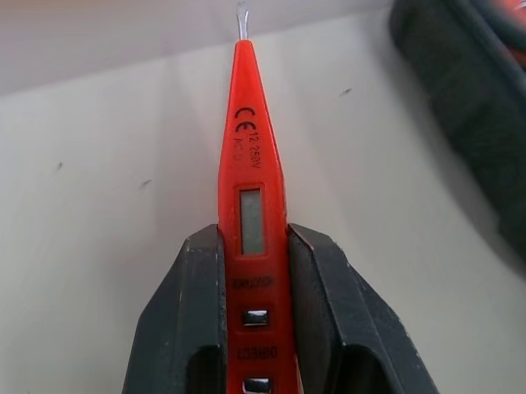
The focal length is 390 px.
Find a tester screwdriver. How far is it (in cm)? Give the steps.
Location: (254, 227)
Opposite edges: (219, 215), (286, 212)
Span in the image = √((286 − 219)² + (215 − 212)²) = 67 px
Physical span ≈ 1.6 cm
Distance from the camera = focal length × physical span / span in the image = 390 × 1.6 / 67 = 9.3 cm
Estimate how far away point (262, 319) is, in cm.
8.3
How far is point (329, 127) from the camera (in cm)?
12.1
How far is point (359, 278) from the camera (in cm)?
7.2
